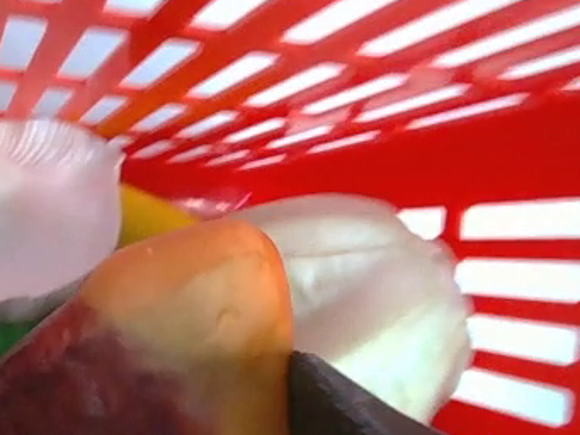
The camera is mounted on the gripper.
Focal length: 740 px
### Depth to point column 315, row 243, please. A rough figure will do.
0.19 meters

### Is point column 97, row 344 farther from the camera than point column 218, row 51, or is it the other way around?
point column 218, row 51

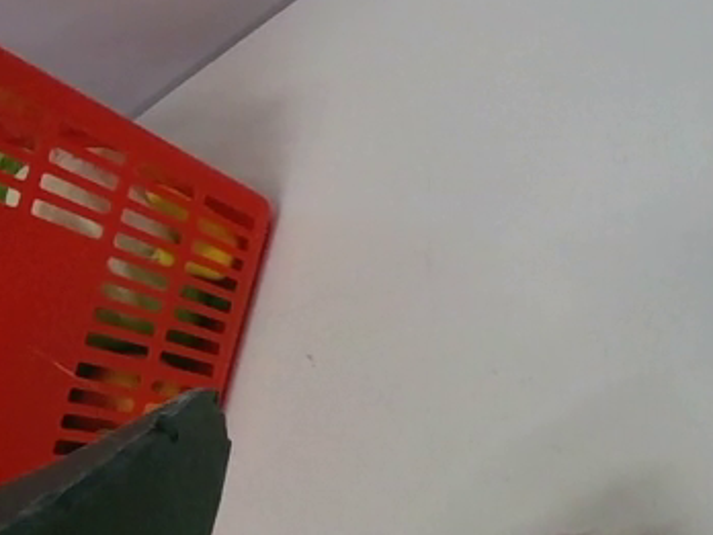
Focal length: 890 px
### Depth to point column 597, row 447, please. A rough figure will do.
0.38 meters

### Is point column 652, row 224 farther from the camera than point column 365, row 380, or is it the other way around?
point column 365, row 380

